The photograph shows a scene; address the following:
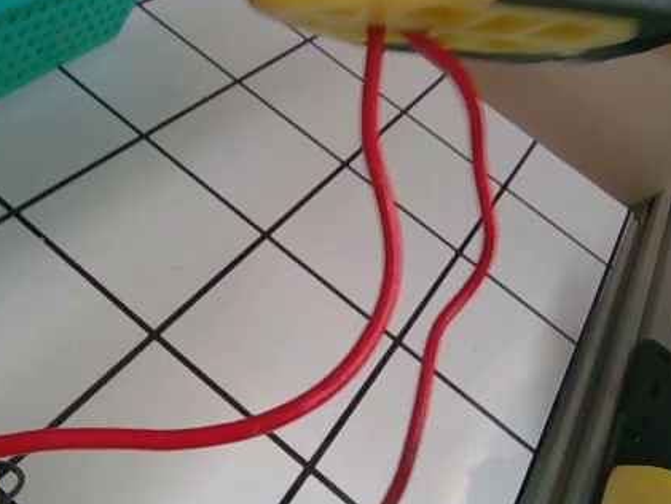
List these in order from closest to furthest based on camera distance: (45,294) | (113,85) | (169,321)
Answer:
(45,294)
(169,321)
(113,85)

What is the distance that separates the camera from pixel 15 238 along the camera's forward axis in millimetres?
308

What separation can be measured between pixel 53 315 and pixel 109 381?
1.71 inches

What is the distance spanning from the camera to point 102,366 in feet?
0.945

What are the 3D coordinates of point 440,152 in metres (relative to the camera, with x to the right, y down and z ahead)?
(0.082, -0.078, 0.506)

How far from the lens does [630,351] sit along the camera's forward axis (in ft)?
1.477

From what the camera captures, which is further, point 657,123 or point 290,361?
point 657,123

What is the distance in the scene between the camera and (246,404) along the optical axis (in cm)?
30.7

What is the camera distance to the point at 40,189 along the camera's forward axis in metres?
0.332

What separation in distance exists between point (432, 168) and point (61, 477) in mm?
342

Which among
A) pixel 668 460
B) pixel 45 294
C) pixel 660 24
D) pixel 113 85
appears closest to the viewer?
pixel 660 24

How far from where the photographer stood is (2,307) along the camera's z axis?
0.284m

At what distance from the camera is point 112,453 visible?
26.6 centimetres

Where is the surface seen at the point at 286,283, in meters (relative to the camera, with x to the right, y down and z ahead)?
(-0.029, 0.018, 0.364)

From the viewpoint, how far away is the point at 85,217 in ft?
1.093

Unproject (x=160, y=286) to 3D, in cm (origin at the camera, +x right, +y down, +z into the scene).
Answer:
(-9.3, 1.8, 32.7)

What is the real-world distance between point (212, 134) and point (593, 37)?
33.6cm

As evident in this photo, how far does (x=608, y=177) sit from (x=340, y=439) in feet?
1.445

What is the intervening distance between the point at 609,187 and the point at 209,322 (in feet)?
1.523

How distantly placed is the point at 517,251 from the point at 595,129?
21.5cm

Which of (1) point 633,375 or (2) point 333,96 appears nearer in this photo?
(1) point 633,375

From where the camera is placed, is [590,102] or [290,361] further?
[590,102]

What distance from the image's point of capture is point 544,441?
375mm
